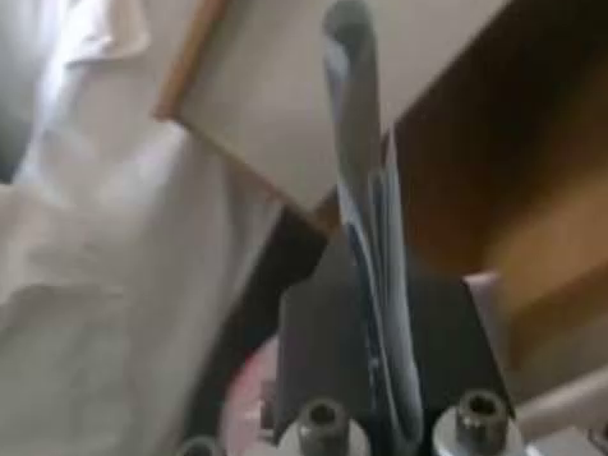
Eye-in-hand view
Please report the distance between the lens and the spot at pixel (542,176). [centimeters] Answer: 67.1 cm
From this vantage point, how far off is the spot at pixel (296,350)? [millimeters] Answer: 118 mm
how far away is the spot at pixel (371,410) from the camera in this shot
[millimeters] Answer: 105 mm
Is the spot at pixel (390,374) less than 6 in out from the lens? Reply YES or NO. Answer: YES
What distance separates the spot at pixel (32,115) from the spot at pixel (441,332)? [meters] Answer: 0.666 m
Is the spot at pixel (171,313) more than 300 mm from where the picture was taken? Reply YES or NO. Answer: YES
